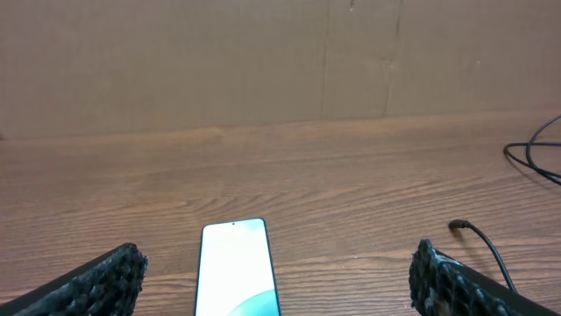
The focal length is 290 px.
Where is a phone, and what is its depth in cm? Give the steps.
Pixel: (237, 285)
Edge pixels: (199, 267), (273, 267)
Size in the image = 273 - 199 = 74 px
Physical size: about 7.6 cm
Depth = focal length * physical size / size in the image = 290 * 7.6 / 74 = 29.8 cm
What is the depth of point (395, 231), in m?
0.34
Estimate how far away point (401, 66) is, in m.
0.60
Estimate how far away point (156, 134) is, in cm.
59.8
